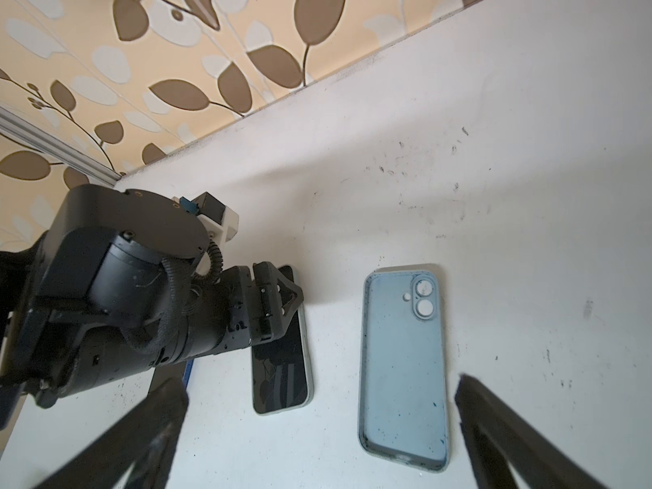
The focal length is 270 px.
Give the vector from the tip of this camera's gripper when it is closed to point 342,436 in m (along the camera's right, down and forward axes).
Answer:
(0.018, 0.116, 0.160)

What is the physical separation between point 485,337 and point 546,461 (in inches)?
7.41

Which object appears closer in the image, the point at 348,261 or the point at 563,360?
the point at 563,360

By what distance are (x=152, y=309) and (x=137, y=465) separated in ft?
0.373

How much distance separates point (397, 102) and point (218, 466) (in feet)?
1.540

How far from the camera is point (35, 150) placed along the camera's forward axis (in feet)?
2.187

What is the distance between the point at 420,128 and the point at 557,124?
131mm

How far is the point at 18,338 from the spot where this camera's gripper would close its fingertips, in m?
0.173

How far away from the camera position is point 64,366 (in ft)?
0.536

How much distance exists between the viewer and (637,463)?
17.5 centimetres

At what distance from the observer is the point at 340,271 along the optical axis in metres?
0.320

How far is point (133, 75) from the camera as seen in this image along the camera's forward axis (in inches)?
20.42

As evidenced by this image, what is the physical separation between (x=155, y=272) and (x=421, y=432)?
231mm

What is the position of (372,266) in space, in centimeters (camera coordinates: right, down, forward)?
(5.1, 2.2, 30.4)

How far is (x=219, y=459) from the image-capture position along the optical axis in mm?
306

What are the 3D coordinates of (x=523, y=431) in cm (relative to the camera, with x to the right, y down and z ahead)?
(5.1, 4.6, 7.4)

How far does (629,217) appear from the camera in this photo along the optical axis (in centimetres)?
21.8

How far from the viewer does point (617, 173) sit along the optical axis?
0.760 ft

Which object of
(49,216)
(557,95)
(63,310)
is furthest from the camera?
(49,216)

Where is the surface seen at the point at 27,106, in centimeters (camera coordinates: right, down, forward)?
(-67.3, -29.0, 58.8)

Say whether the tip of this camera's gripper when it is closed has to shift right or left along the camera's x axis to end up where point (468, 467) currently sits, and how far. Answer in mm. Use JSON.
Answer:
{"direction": "right", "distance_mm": 108}

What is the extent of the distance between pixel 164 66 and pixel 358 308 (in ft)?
1.809

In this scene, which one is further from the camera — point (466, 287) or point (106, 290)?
point (466, 287)

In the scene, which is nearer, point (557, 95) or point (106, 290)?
point (106, 290)

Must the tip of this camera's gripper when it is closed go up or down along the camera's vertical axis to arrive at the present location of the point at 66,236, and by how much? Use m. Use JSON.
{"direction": "up", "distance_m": 0.053}

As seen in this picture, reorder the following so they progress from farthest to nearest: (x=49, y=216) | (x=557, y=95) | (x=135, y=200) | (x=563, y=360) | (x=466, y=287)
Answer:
(x=49, y=216) → (x=557, y=95) → (x=466, y=287) → (x=563, y=360) → (x=135, y=200)

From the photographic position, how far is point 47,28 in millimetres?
447
